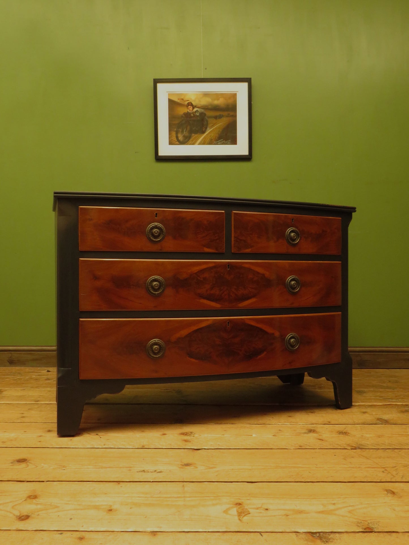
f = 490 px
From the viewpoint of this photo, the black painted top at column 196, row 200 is 6 ft away.
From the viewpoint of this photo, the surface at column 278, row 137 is 8 ft away.
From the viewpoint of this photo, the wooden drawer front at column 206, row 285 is 6 ft away.
